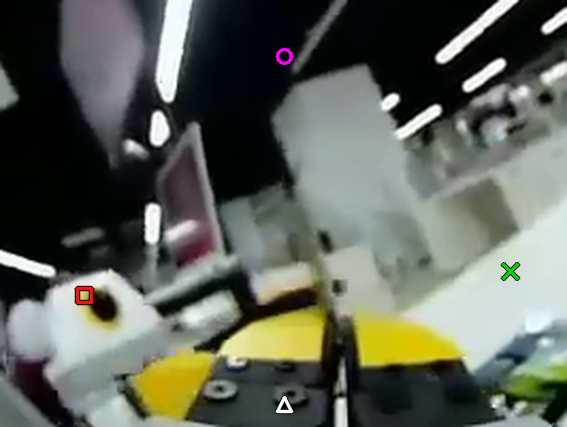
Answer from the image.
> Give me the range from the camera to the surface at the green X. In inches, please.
23 inches
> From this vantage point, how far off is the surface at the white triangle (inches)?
3 inches
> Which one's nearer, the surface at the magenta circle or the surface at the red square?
the surface at the red square
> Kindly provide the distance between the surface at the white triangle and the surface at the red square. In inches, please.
9 inches
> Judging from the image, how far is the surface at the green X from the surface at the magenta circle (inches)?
167 inches
